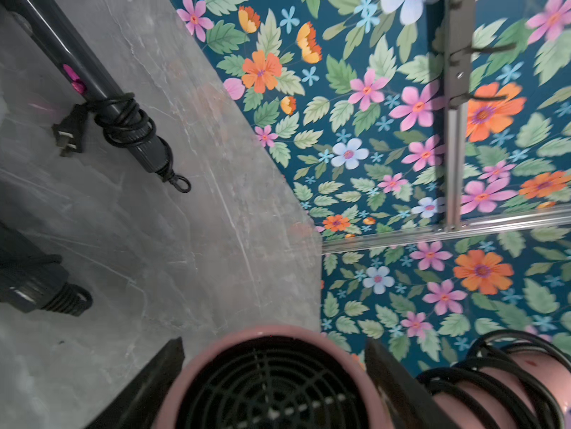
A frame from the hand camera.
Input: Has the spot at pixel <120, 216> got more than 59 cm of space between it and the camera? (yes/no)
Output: No.
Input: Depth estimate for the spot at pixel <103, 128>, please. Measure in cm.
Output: 23.8 cm.
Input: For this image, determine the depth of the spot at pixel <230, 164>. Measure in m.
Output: 0.442 m.
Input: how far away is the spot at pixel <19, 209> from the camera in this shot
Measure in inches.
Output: 7.1 in.
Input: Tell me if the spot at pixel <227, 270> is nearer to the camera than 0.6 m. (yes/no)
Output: Yes.
